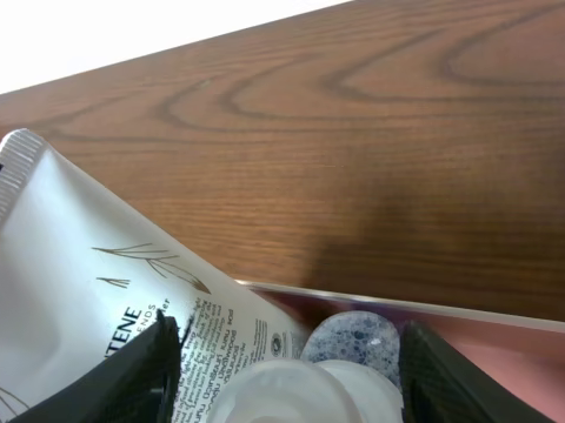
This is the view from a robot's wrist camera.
in-hand camera vertical offset from the gripper axis to the white plastic tube at [53, 275]: Up: 0.026 m.
the white plastic tube at [53, 275] lateral side vs the fingertips: Left.
